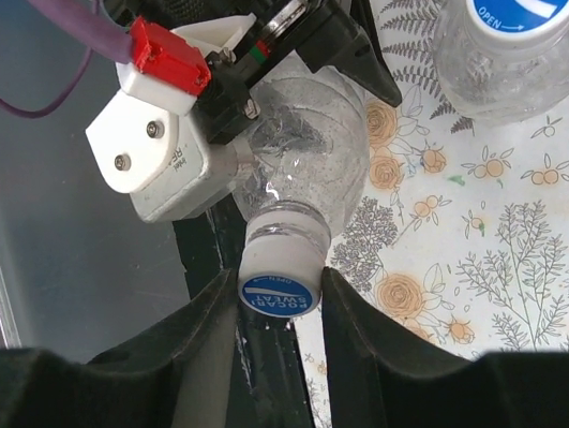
Query: Estimate the camera's range to pixel <185, 207>. Measure in centimeters.
Result: 14.7
Query: which one closer to camera, pixel <189, 118> or pixel <224, 246>?
Result: pixel <189, 118>
Query: Depth reading at pixel <198, 248>? Measure in centimeters.
Result: 45.3
